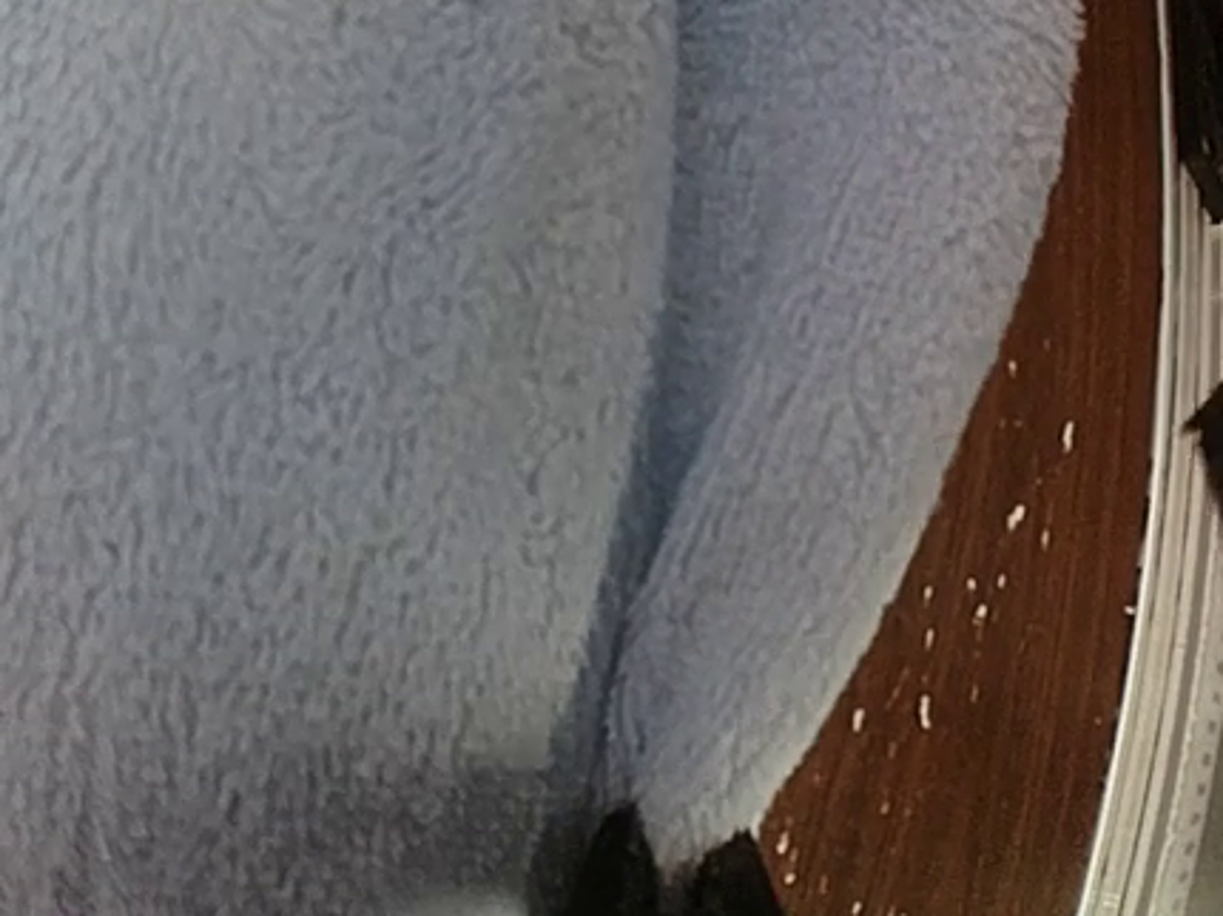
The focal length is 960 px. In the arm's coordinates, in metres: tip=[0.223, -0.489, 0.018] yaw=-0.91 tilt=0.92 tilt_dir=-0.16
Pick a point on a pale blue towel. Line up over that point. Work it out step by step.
Pale blue towel: at (157, 305)
Where the gripper would land: (658, 853)
Gap right in the picture ≈ -0.054 m
Gap up in the picture ≈ 0.051 m
Picture right, in the arm's axes = (cos(yaw), sin(yaw)) = (cos(-0.91), sin(-0.91)) = (0.614, -0.790)
Picture up, in the arm's axes = (-sin(yaw), cos(yaw)) = (0.790, 0.614)
Move = gap right * picture right + gap up * picture up = -0.054 * (0.614, -0.790) + 0.051 * (0.790, 0.614) = (0.007, 0.074) m
New position = tip + move = (0.223, -0.489) + (0.007, 0.074) = (0.230, -0.415) m
Length of the move = sqrt(0.007^2 + 0.074^2) = 0.074 m
Already lined up (within 0.02 m)? 0.074 >= 0.02, so no
